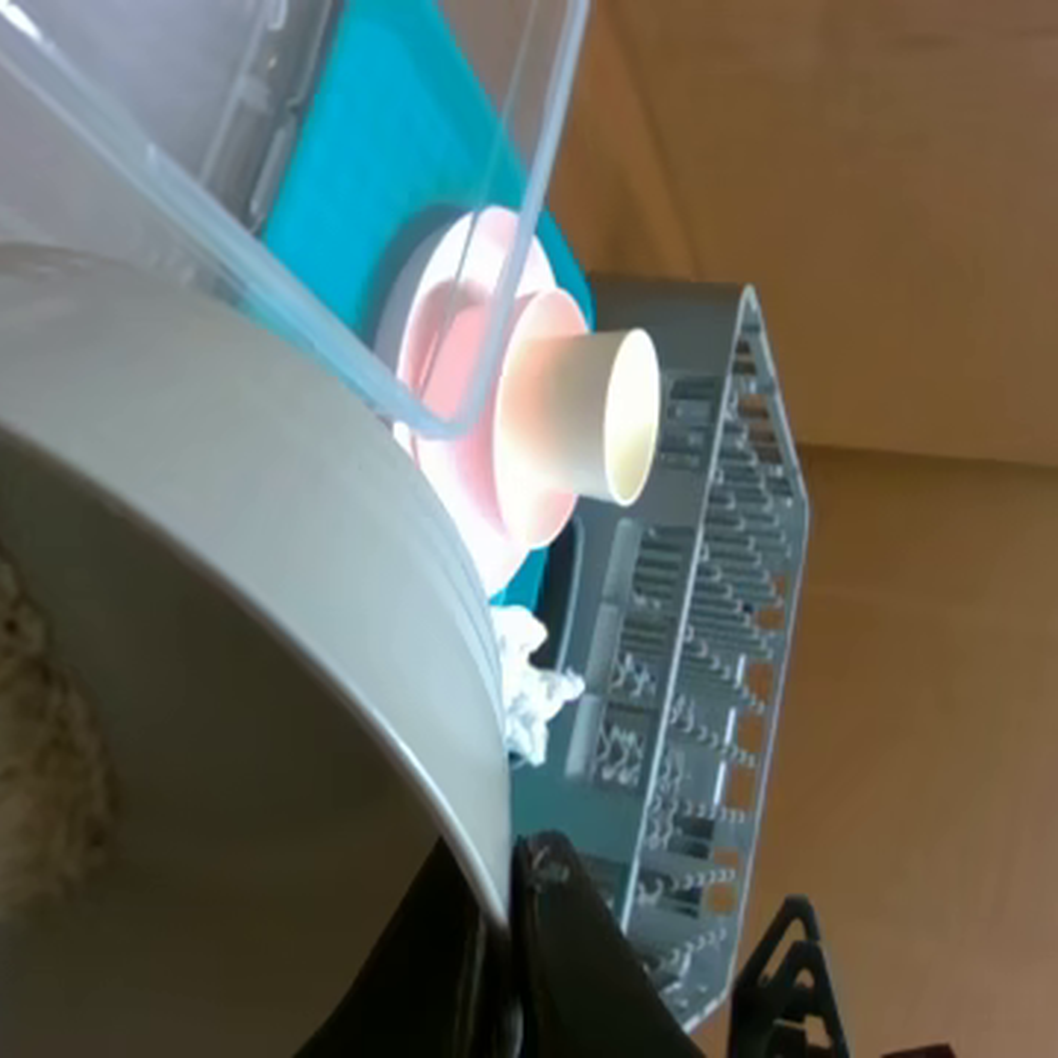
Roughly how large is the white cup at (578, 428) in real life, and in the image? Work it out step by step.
Physical size ≈ 6.6 cm
Edge pixels: (578, 336), (578, 492)
Size in the image = 492 - 336 = 156 px
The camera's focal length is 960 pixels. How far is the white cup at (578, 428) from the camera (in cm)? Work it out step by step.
Distance from the camera = focal length · physical size / size in the image = 960 · 6.6 / 156 = 40.6 cm
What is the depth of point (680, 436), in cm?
57.2
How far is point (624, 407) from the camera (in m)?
0.408
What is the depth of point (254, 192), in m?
0.308
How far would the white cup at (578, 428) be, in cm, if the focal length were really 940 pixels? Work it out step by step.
Distance from the camera = focal length · physical size / size in the image = 940 · 6.6 / 156 = 39.8 cm
